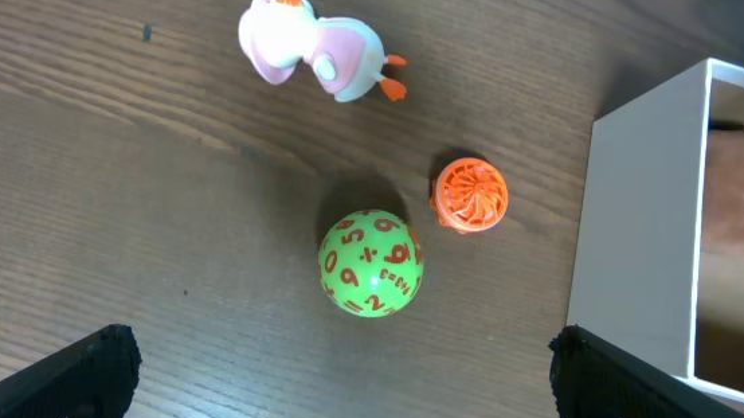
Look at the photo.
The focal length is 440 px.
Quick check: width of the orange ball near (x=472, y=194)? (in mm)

54 mm

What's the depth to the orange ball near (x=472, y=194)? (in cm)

30 cm

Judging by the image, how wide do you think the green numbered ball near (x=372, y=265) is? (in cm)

6 cm

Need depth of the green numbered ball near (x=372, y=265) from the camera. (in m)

0.24 m

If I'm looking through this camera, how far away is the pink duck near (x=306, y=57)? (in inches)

12 in

